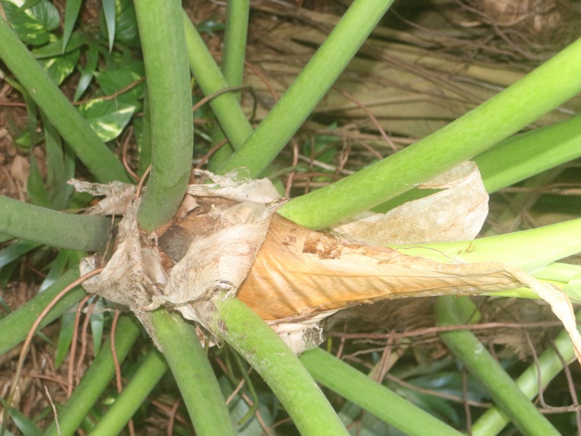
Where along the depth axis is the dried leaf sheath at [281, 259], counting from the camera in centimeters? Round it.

75 cm

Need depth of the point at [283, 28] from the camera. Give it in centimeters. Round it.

113 cm

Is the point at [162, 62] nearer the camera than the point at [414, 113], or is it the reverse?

the point at [162, 62]

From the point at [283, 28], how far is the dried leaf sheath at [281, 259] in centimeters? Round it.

46 cm

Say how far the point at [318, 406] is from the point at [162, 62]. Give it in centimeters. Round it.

25 cm

